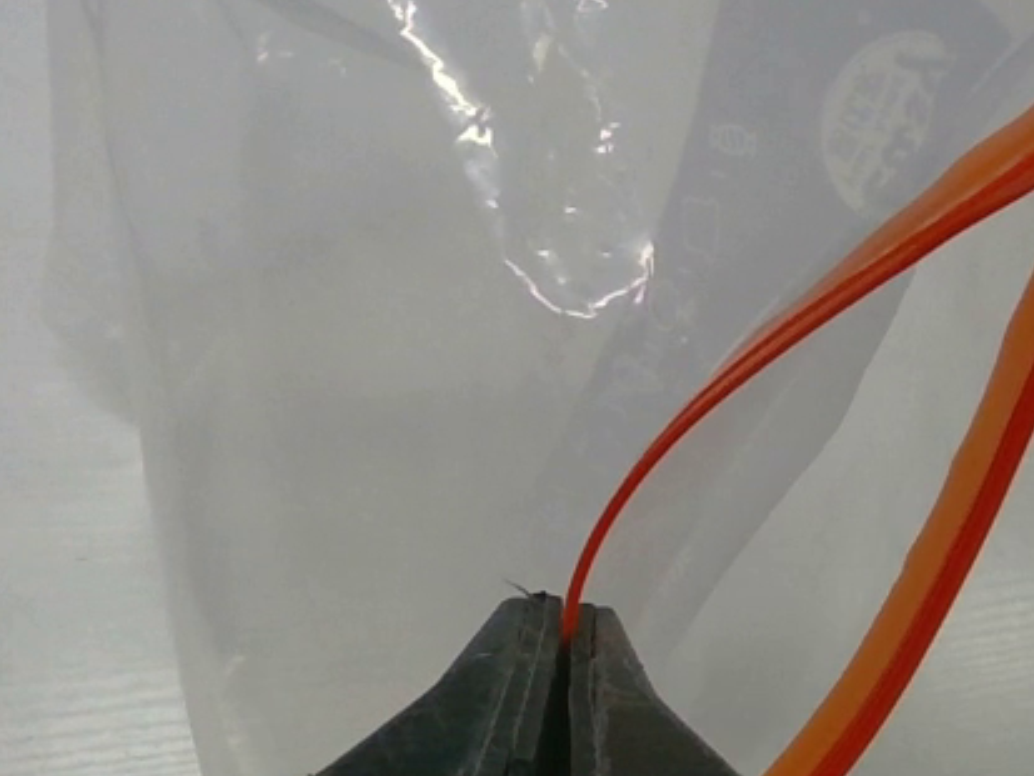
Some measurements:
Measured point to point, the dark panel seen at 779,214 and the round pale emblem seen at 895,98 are 3.0 in apart.
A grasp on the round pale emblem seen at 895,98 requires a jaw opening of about 1.7 in.
